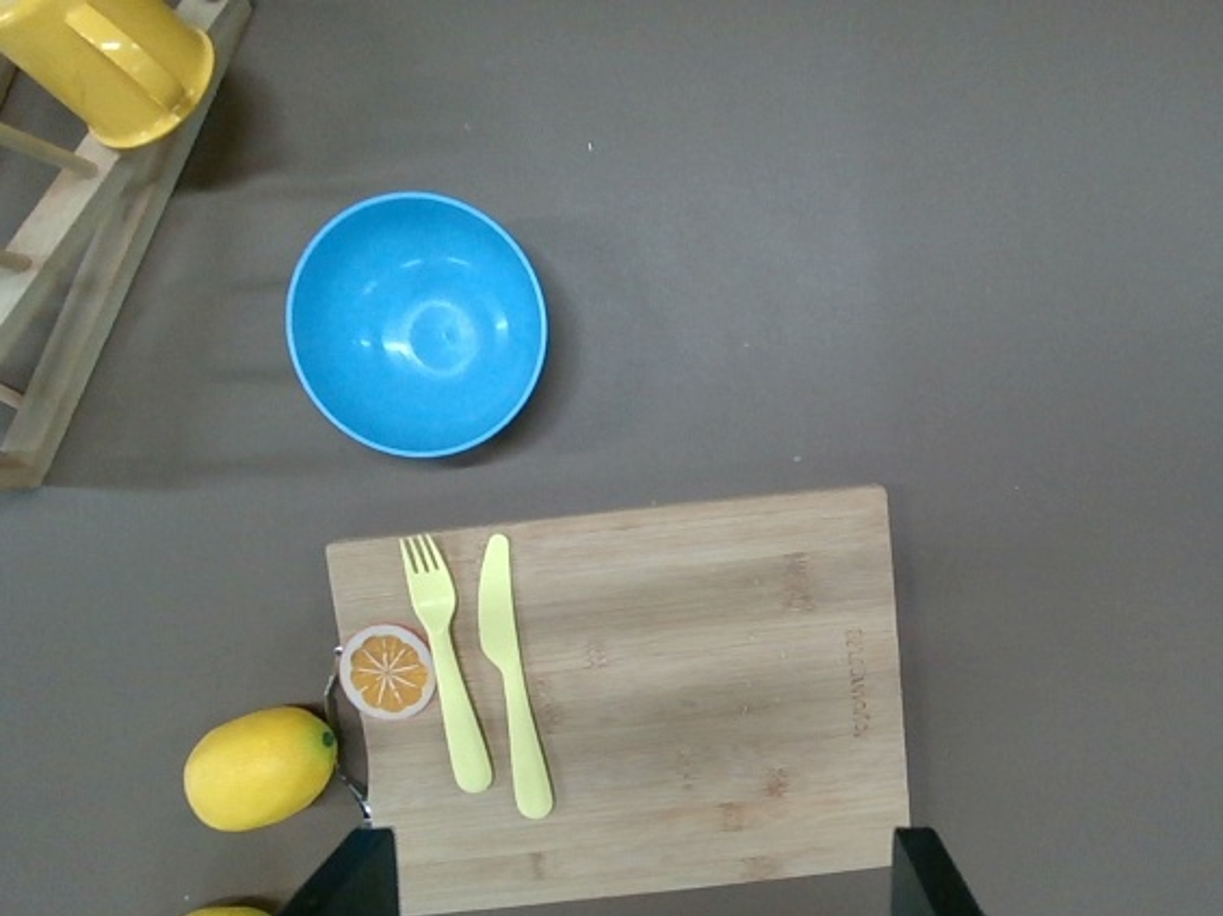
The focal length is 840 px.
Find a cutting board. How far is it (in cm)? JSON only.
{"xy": [708, 644], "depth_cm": 49.8}
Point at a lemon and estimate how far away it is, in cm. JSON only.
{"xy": [256, 769], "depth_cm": 45.9}
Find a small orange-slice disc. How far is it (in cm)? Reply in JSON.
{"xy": [386, 661], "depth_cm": 49.1}
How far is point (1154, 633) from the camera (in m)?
0.518
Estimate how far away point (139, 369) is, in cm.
48.4
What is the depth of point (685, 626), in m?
0.496
